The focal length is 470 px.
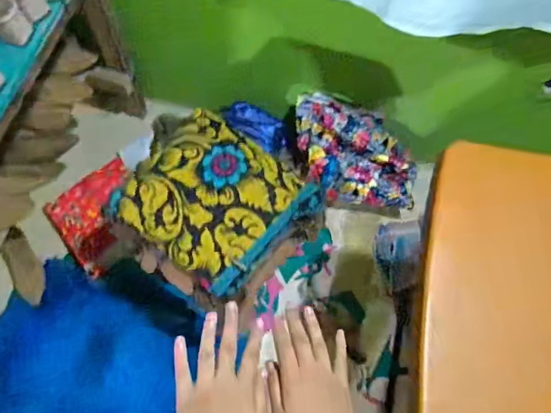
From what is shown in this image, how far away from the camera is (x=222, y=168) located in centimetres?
79.8

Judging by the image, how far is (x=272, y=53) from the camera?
1.28m

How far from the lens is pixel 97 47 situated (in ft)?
3.75

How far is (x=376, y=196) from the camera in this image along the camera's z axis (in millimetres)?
1247

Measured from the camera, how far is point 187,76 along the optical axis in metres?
1.28

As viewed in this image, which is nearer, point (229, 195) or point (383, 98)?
point (229, 195)

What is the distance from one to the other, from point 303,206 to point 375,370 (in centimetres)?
60.0

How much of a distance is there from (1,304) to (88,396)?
328mm

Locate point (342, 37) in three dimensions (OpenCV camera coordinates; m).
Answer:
(0.181, -0.454, 1.261)

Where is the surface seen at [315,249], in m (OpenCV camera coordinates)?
(0.110, 0.117, 1.279)

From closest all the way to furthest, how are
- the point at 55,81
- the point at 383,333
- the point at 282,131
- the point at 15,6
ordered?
the point at 15,6
the point at 55,81
the point at 383,333
the point at 282,131

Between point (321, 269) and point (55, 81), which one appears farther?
point (321, 269)

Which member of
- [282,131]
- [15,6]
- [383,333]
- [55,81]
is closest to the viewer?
[15,6]

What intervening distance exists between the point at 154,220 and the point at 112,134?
31.38 inches

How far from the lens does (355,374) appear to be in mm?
1212

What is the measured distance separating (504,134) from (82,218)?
1.18m

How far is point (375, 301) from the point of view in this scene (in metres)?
1.26

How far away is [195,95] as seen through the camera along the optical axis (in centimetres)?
131.6

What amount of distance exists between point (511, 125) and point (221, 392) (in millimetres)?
1145

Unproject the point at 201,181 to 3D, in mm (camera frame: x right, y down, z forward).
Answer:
(-124, -43, 783)

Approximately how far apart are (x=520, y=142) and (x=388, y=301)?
56.3cm

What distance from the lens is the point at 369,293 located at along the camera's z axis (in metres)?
1.27

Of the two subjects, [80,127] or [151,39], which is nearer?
[151,39]
